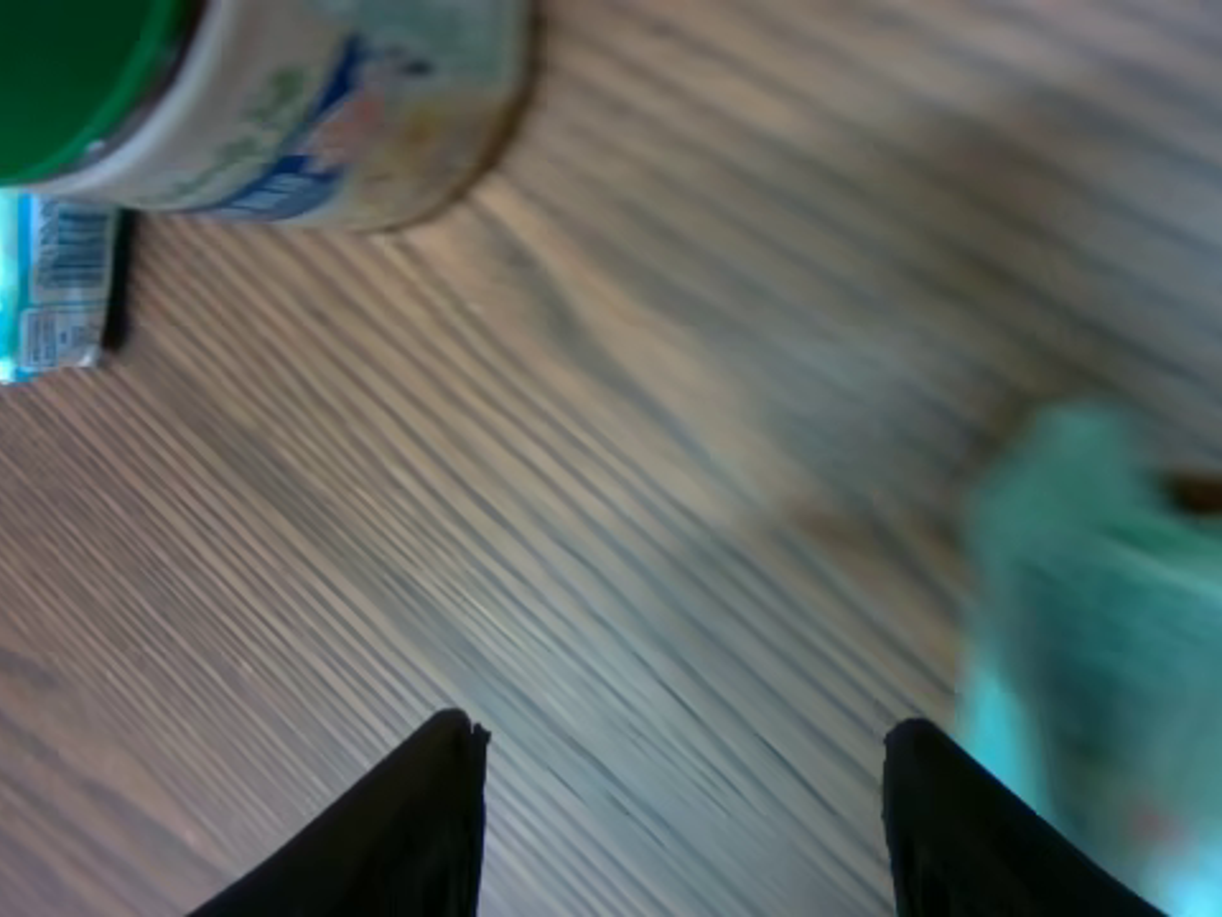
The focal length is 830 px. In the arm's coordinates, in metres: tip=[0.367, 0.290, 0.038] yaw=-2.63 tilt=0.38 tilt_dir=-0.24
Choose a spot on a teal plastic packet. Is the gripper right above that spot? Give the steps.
Teal plastic packet: at (6, 253)
Going straight down, the gripper lands at: (778, 625)
Offset right in the picture ~ -0.137 m
Offset up in the picture ~ 0.061 m
Picture right, in the arm's axes = (cos(yaw), sin(yaw)) = (cos(-2.63), sin(-2.63)) = (-0.872, -0.490)
Picture up, in the arm's axes = (-sin(yaw), cos(yaw)) = (0.490, -0.872)
Move = offset right * picture right + offset up * picture up = -0.137 * (-0.872, -0.490) + 0.061 * (0.490, -0.872) = (0.149, 0.014) m
Goal = tip + move = (0.367, 0.290) + (0.149, 0.014) = (0.516, 0.304) m
Distance to move = sqrt(0.149**2 + 0.014**2) = 0.150 m
Lined up (within 0.02 m)? 0.150 >= 0.02, so no
